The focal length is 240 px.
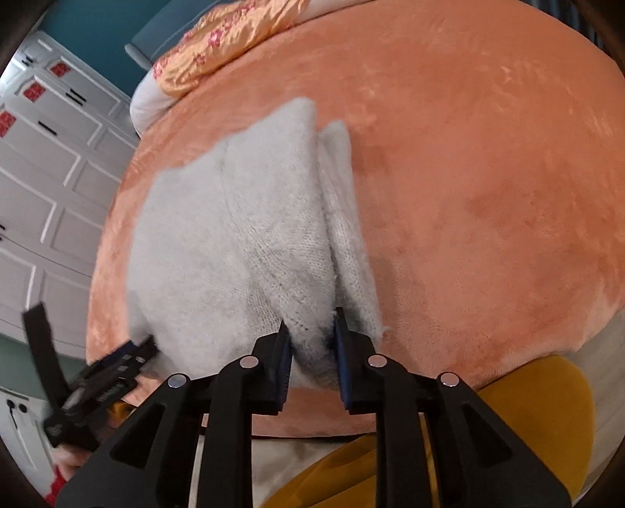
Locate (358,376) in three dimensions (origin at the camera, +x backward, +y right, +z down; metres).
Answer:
(-0.075, 0.016, 0.041)

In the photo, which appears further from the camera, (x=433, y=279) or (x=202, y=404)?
(x=433, y=279)

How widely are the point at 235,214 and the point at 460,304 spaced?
154 mm

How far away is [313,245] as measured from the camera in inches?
4.76

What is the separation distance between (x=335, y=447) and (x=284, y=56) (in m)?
0.666

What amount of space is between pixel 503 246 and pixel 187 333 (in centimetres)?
22.6

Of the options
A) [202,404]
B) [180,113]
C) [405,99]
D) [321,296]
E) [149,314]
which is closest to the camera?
[202,404]

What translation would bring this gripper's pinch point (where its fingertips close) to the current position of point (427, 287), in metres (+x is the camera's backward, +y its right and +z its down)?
(-0.012, 0.073, -0.017)

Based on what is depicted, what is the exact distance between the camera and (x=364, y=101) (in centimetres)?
22.8

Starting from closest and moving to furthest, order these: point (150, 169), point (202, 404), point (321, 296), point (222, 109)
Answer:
point (202, 404) < point (321, 296) < point (222, 109) < point (150, 169)

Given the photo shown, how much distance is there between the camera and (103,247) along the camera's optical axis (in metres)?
0.547

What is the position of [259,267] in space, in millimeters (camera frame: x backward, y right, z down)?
(-126, -28, 6)

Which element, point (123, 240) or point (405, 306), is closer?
point (405, 306)

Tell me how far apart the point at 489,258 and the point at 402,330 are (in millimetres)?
75

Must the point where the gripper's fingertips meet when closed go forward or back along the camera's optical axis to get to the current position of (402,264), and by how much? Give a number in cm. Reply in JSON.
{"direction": "forward", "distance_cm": 2.5}

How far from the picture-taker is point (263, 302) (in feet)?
0.411

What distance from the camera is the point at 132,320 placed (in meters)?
0.184

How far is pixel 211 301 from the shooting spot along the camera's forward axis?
0.478ft

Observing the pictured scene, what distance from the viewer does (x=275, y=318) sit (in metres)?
0.119

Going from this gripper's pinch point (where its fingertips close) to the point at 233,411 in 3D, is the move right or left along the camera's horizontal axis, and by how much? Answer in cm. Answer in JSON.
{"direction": "left", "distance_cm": 2.3}

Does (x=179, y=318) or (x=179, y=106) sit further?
(x=179, y=106)

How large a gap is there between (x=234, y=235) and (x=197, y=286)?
0.155ft

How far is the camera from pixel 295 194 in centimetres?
13.3

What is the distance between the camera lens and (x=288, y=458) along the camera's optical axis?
15.9cm

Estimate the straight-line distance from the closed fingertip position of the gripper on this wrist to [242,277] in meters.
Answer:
0.049

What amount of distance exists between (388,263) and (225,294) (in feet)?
0.356

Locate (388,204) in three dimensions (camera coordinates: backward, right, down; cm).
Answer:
(-17.4, 5.7, -3.9)
